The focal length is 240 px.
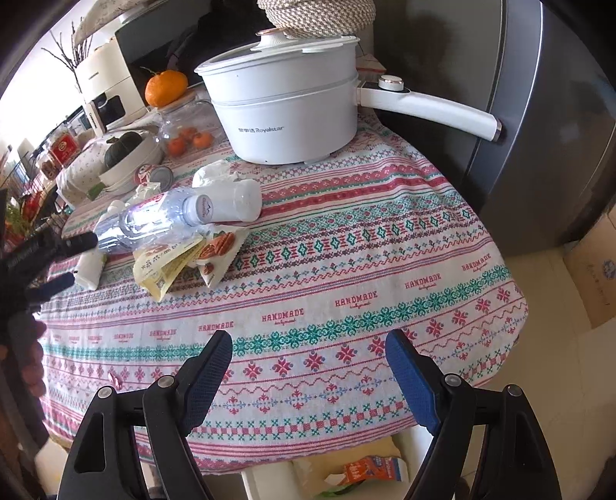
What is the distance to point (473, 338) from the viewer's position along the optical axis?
170 mm

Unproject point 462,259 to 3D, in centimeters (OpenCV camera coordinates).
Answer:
(16.6, -1.2, 21.8)

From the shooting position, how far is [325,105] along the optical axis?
0.788 ft

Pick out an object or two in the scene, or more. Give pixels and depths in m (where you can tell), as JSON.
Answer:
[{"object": "white electric pot", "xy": [285, 112], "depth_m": 0.234}, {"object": "white tissue", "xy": [216, 173], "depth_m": 0.294}, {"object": "yellow snack wrapper", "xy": [166, 265], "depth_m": 0.229}, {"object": "crushed clear plastic bottle", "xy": [154, 219]}, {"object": "red can", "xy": [154, 175], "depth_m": 0.310}]

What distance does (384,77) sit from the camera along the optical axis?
0.735 feet

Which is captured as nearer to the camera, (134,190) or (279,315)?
(279,315)

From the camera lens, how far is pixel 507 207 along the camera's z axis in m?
0.310

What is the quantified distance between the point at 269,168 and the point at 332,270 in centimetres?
19.9

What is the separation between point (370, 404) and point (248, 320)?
13.5 centimetres

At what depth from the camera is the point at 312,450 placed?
15.9cm

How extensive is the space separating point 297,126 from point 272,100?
49mm

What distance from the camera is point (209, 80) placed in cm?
20.8

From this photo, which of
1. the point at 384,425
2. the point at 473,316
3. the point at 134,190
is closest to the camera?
the point at 384,425

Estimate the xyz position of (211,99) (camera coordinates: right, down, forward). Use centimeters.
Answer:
(-13.7, -24.0, 24.8)

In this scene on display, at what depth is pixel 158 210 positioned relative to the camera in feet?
0.651

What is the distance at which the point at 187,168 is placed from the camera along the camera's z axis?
1.214 feet

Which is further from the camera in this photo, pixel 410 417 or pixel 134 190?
pixel 134 190

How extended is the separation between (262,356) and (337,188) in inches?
8.55
